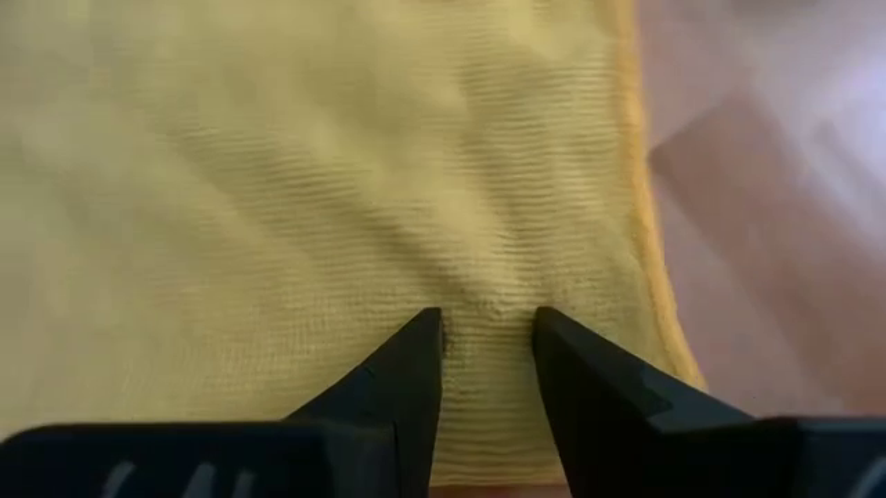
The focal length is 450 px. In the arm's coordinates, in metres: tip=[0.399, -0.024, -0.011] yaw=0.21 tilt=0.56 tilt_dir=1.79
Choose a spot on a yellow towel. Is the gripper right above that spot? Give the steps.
Yellow towel: at (299, 168)
Where the gripper would land: (493, 326)
Offset right in the picture ≈ -0.050 m
Offset up in the picture ≈ 0.039 m
Picture right, in the arm's axes = (cos(yaw), sin(yaw)) = (cos(0.21), sin(0.21)) = (0.978, 0.208)
Picture up, in the arm's axes = (-sin(yaw), cos(yaw)) = (-0.208, 0.978)
Move = offset right · picture right + offset up · picture up = -0.050 · (0.978, 0.208) + 0.039 · (-0.208, 0.978) = (-0.057, 0.028) m
Goal = tip + move = (0.399, -0.024) + (-0.057, 0.028) = (0.342, 0.004) m
Length of the move = √((-0.057)² + 0.028²) = 0.064 m
Lined up (within 0.02 m)? 0.064 ≥ 0.02, so no
